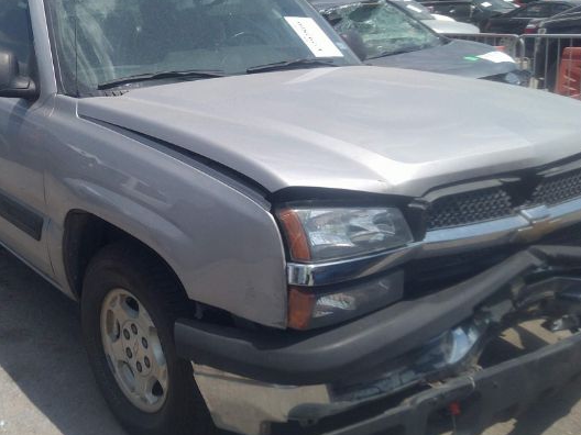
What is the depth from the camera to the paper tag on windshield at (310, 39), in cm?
410.5
